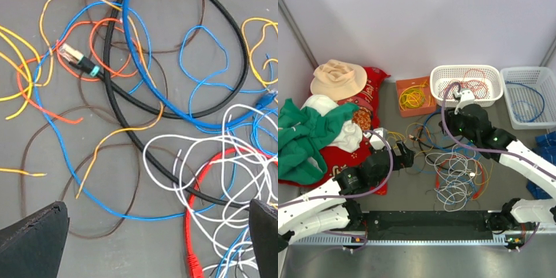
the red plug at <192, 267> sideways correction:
Right: 4.0 cm
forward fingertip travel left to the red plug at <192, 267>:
5.5 cm
